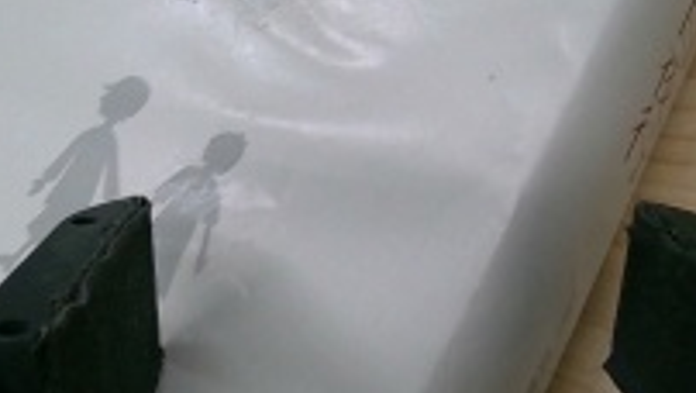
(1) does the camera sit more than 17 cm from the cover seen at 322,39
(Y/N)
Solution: N
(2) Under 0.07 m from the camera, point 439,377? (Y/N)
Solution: N
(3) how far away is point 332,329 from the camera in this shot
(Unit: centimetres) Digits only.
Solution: 9.4
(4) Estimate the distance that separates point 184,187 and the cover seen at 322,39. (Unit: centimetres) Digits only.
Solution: 3.4
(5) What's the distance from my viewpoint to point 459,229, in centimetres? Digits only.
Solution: 10.9
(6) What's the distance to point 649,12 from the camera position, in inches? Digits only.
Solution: 4.9
